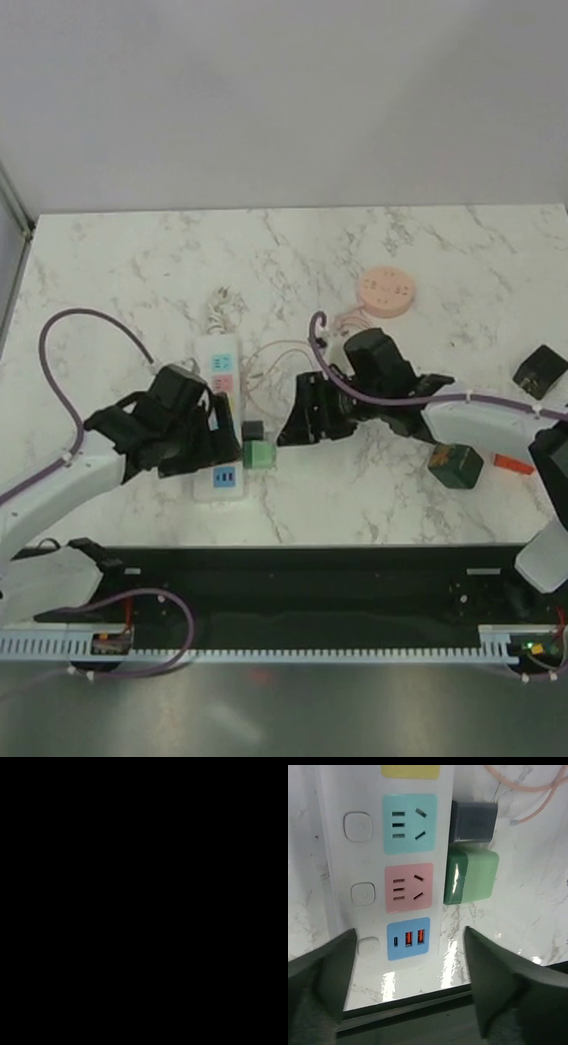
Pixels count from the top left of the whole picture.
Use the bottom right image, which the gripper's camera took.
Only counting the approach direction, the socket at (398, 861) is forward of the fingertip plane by 3.4 centimeters.
